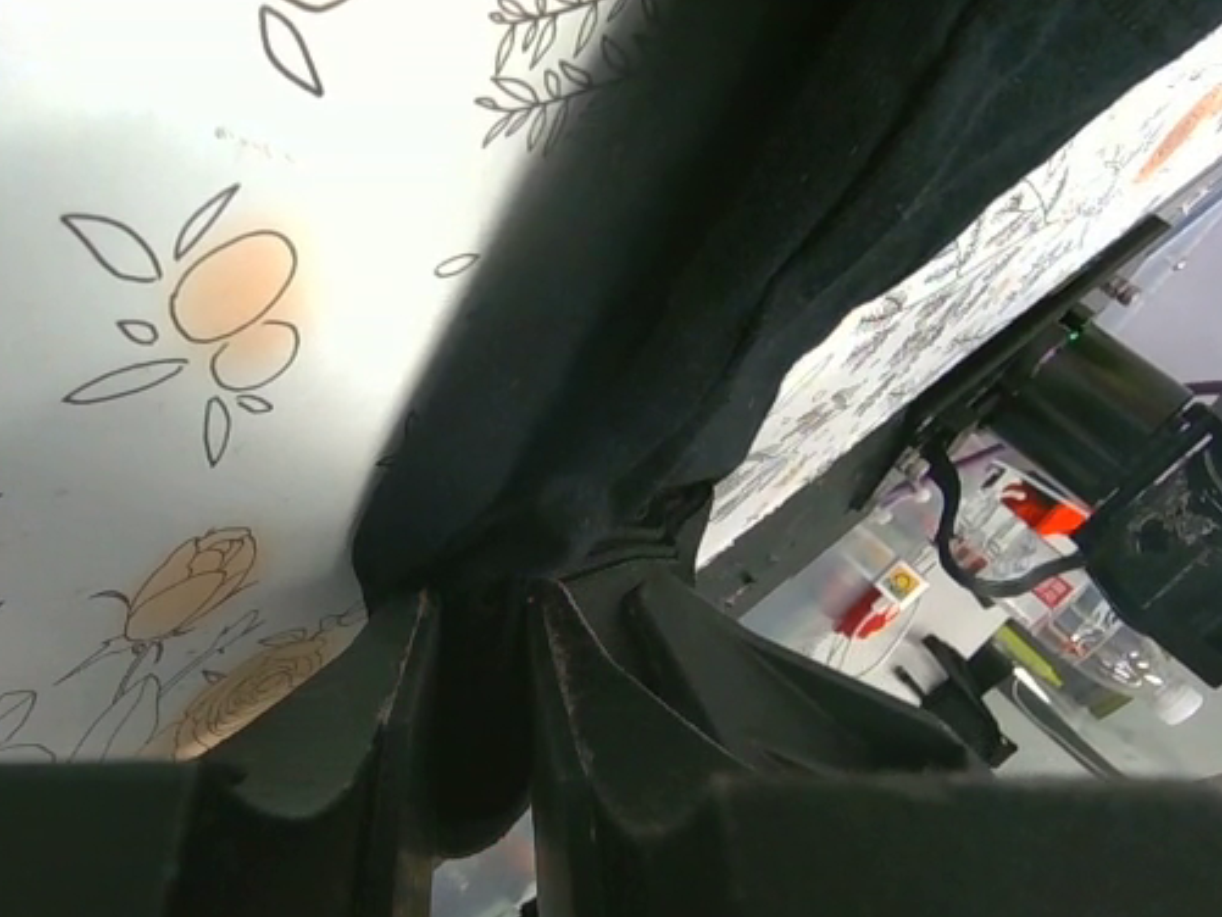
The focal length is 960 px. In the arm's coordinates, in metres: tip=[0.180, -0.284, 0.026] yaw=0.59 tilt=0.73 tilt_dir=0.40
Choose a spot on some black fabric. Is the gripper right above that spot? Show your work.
Black fabric: pixel (876, 54)
Spot straight below the gripper: (434, 544)
Error right in the image ~ 0.056 m
Error up in the image ~ 0.071 m
Image right, in the arm's axes = (cos(yaw), sin(yaw)) = (cos(0.59), sin(0.59)) = (0.831, 0.556)
Image up, in the arm's axes = (-sin(yaw), cos(yaw)) = (-0.556, 0.831)
Move = error right * image right + error up * image up = 0.056 * (0.831, 0.556) + 0.071 * (-0.556, 0.831) = (0.007, 0.090) m
Target = tip + move = (0.180, -0.284) + (0.007, 0.090) = (0.187, -0.194) m
Length of the move = sqrt(0.007**2 + 0.090**2) = 0.090 m
Lined up (within 0.02 m)? 0.090 >= 0.02, so no
